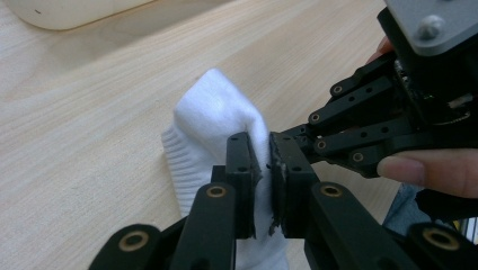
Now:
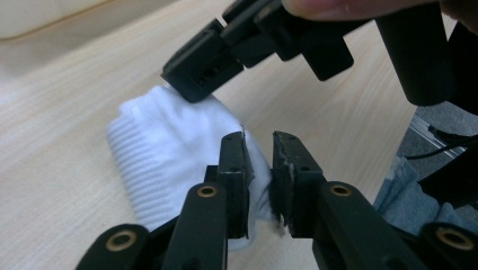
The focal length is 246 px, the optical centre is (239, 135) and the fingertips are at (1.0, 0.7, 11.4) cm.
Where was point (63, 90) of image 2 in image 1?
[113, 87]
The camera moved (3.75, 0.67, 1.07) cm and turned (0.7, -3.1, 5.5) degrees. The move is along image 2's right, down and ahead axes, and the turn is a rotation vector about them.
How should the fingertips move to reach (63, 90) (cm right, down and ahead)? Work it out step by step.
In image 1: (113, 87)
Lens distortion: small
Corrected for the turn = (113, 87) rotated by (-0.7, 3.1, -5.5) degrees = (126, 103)
Disparity in x = 126 − 63 = 63 px
Pixels from centre = 126 − 239 = -113 px
Depth = (focal length × move right − pixels from centre × move ahead) / disparity = (246 × 3.75 − (-113) × 1.07) / 63 = (922.5 − (-120.91)) / 63 = 1043.41 / 63 = 16.6 cm
Right of the camera = (x − centre x) × depth / focal length = (63 − 239) × 16.6 / 246 = -11.9 cm
Down from the camera = (y − centre y) × depth / focal length = (90 − 135) × 16.6 / 246 = -3.0 cm
Offset = (right, down, depth) − fingertips = (-11.9, -3.0, 16.6) − (1.0, 0.7, 11.4) = (-12.9, -3.7, 5.2) cm
Between the fingers? no
